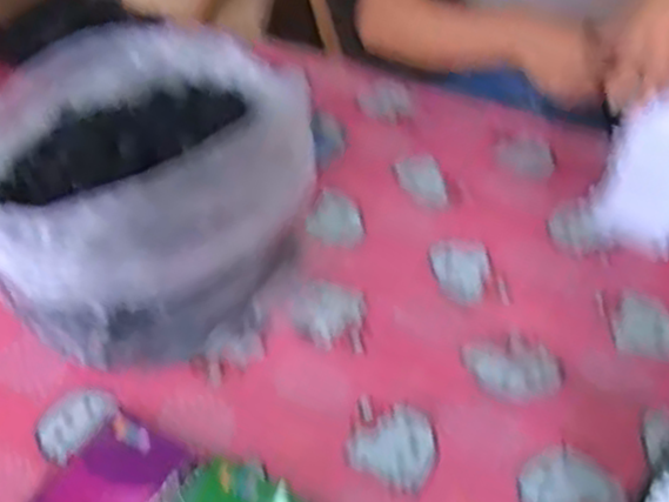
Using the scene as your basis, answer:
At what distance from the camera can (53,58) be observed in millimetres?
961

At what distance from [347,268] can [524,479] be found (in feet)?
0.939

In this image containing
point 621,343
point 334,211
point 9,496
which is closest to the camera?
point 9,496

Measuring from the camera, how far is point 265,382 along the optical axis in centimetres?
82.9

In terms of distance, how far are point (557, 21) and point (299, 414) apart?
2.289ft

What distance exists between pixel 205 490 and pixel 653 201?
24.01 inches

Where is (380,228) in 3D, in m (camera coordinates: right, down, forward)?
(0.048, -0.025, 1.053)

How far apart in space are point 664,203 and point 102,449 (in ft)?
2.179

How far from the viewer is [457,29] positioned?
4.257 feet

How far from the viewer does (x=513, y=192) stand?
1137mm

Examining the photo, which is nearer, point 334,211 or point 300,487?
point 300,487

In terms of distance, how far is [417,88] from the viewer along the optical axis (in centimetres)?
131.3

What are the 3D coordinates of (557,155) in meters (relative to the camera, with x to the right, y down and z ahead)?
(0.266, -0.116, 1.199)

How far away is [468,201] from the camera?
112.0 cm

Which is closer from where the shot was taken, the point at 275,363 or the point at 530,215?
the point at 275,363

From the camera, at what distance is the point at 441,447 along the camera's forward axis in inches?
32.02

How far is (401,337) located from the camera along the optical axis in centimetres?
92.0

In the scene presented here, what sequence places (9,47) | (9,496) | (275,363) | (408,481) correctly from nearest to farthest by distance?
1. (9,496)
2. (408,481)
3. (275,363)
4. (9,47)

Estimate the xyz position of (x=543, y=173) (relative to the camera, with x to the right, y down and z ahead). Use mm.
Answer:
(244, -93, 1172)

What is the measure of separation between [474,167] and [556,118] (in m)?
0.159

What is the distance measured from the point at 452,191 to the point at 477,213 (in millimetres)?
51

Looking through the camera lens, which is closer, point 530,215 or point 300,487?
point 300,487

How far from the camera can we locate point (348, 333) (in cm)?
89.9
